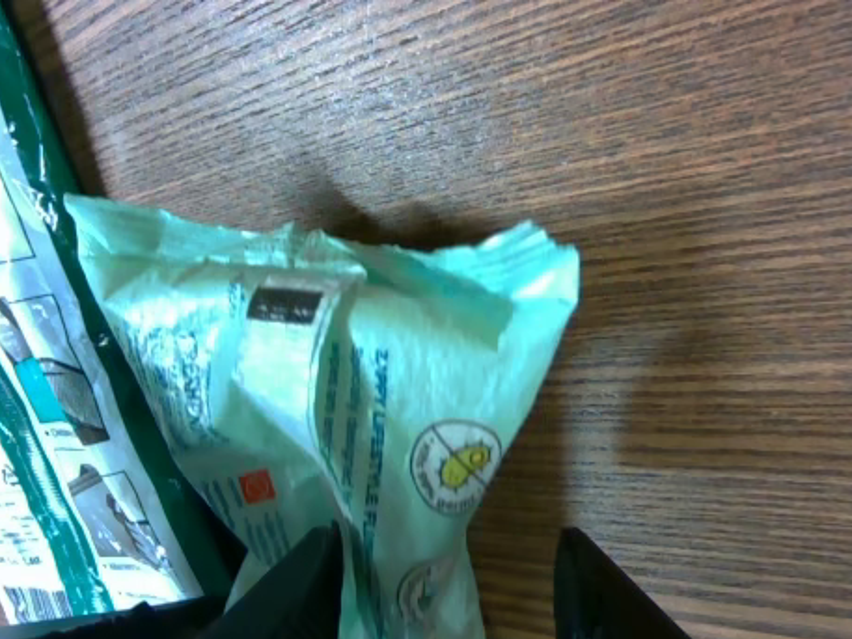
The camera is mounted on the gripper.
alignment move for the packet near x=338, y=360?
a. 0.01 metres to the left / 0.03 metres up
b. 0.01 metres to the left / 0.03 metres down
a
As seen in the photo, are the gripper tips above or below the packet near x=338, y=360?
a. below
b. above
a
